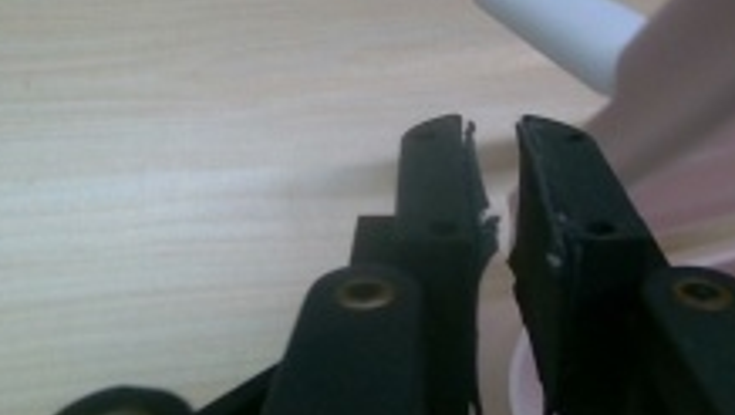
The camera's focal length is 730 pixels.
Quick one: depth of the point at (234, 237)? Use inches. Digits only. 12.4
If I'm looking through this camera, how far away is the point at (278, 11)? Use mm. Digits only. 330
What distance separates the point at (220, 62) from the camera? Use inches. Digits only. 12.7
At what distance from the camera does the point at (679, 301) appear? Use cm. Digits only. 7.1
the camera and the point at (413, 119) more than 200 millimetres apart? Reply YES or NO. YES
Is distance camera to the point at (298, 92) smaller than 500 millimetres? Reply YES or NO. YES
